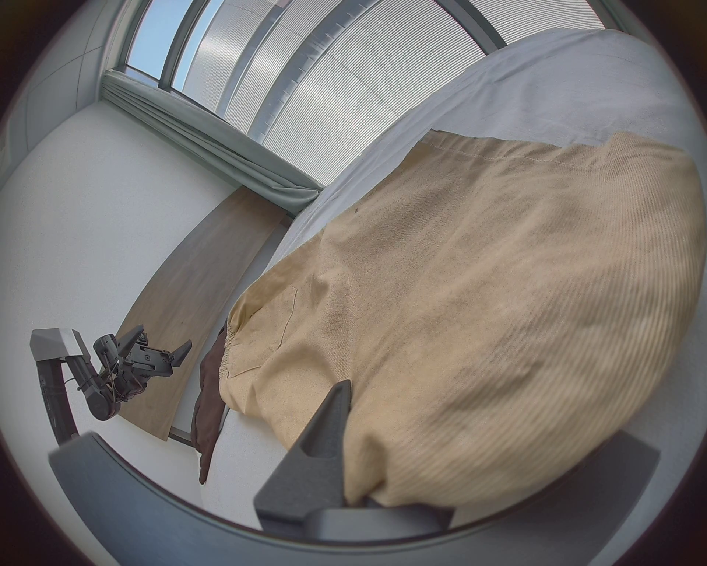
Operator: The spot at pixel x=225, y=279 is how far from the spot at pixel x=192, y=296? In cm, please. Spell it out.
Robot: Nineteen centimetres.
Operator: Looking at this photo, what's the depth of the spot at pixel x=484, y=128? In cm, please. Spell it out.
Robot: Fourteen centimetres.
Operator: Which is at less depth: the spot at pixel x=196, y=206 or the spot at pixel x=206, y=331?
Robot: The spot at pixel x=206, y=331.
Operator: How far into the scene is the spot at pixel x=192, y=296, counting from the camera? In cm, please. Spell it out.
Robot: Seventy-five centimetres.
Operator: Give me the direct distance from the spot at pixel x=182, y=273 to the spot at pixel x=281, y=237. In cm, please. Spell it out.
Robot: Sixty-five centimetres.
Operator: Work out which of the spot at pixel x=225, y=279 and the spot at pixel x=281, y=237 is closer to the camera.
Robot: The spot at pixel x=225, y=279.
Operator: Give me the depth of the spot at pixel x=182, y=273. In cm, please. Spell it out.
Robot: Seventy-five centimetres.
